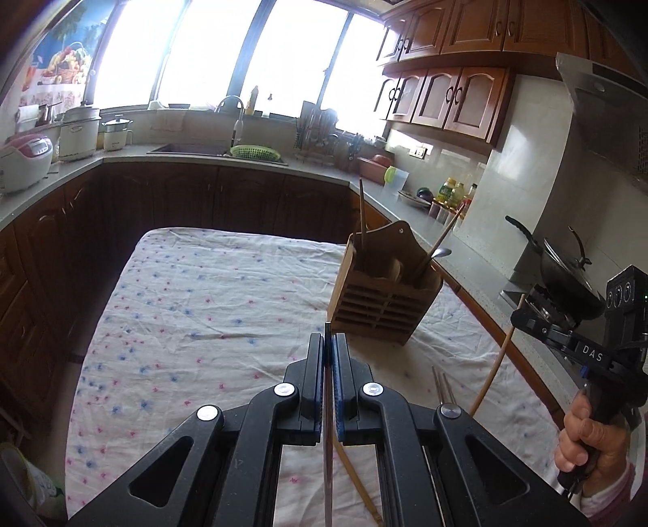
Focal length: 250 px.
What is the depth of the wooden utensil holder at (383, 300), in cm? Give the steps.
Actual span ≈ 19.9 cm
Opposite edges: (374, 338), (404, 220)
Apparent span = √((404 - 374)² + (338 - 220)²) = 122 px
Depth = focal length × actual span / apparent span = 250 × 19.9 / 122 = 40.8 cm
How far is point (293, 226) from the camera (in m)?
1.379
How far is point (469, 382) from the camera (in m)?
0.380
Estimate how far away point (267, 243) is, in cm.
58.5
